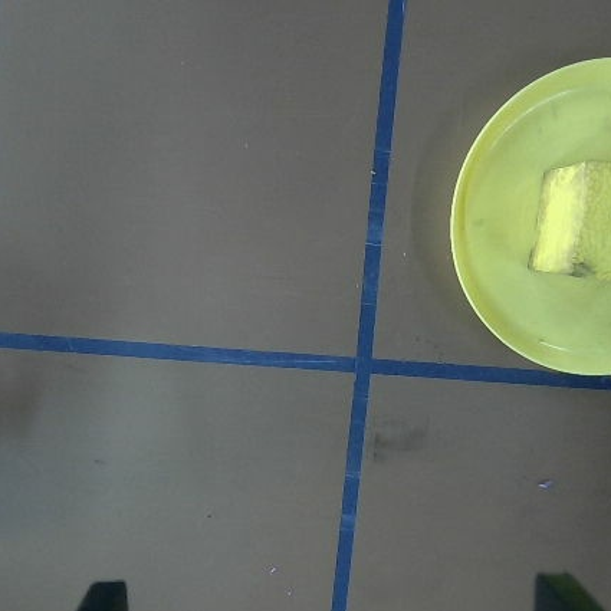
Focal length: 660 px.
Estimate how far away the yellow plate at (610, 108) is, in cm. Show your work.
Actual size ~ 18.3 cm
Opposite edges: (592, 61), (592, 373)
Apparent size = 373 - 61 = 312 px
Depth = focal length * actual size / apparent size = 660 * 18.3 / 312 = 38.7 cm
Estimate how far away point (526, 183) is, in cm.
40.4
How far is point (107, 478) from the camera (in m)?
0.439
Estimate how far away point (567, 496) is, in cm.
43.9
